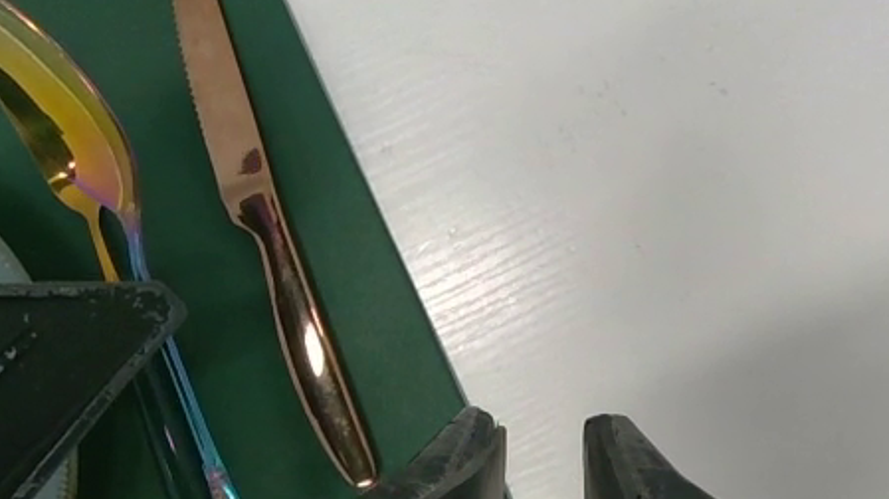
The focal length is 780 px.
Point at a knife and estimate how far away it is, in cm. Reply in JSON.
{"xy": [226, 117], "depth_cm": 27.1}
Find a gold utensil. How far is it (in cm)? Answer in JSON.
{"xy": [64, 119], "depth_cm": 20.0}
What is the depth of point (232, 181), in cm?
27.1
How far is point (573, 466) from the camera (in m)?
0.269
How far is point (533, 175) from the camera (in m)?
0.269
